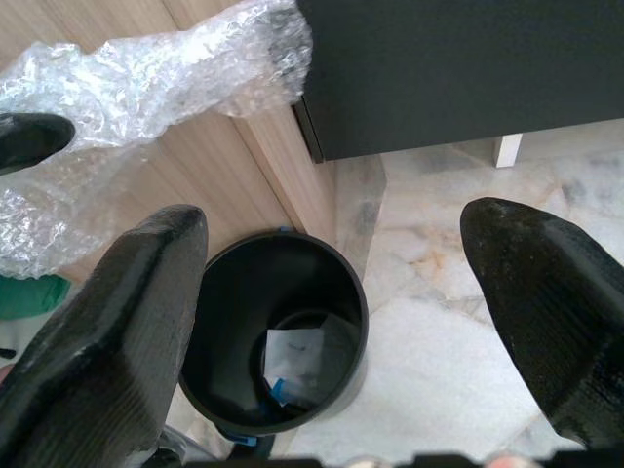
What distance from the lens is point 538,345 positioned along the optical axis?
0.072m

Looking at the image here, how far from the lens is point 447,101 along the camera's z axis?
1.951 ft

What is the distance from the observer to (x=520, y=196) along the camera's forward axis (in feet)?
2.732

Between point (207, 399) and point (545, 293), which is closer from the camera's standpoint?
point (545, 293)

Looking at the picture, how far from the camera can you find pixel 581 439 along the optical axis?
2.53 inches

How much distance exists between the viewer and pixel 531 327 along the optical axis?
0.074m

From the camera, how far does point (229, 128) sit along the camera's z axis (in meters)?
0.444

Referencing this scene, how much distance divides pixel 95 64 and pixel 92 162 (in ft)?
0.205

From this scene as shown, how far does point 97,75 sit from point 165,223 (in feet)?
0.697

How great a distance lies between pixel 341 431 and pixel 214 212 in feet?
1.509

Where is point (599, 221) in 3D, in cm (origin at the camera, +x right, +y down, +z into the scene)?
(56.5, -1.4, 77.0)

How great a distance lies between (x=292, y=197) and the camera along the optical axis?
0.602m

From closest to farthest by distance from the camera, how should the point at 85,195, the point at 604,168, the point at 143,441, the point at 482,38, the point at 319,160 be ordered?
the point at 143,441
the point at 85,195
the point at 482,38
the point at 319,160
the point at 604,168

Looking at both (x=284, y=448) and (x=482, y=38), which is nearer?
(x=482, y=38)

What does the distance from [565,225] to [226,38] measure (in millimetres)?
222

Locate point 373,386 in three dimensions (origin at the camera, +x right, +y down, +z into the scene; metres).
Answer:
(0.118, 0.292, 0.733)

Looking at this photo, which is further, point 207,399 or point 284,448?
point 284,448

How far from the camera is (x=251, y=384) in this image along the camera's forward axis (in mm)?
723

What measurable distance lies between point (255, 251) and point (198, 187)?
0.167 meters

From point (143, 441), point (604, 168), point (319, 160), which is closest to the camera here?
point (143, 441)

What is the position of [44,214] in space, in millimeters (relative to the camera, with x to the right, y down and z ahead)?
(-178, -9, 264)

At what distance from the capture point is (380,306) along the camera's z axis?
2.631 feet

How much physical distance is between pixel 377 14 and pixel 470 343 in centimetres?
57.2
